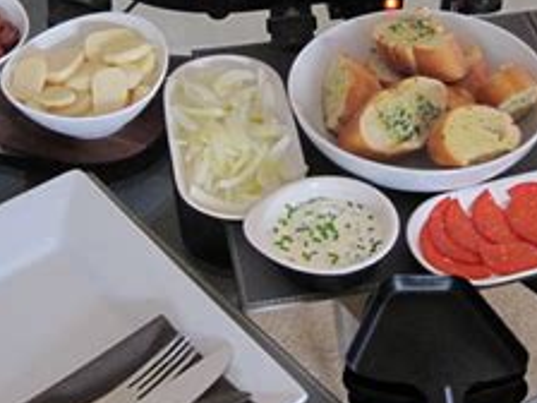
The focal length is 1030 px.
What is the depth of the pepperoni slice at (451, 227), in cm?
91.9
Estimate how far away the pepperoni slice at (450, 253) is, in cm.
89.9
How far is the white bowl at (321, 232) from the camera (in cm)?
92.9
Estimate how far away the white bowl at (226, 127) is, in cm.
103.9
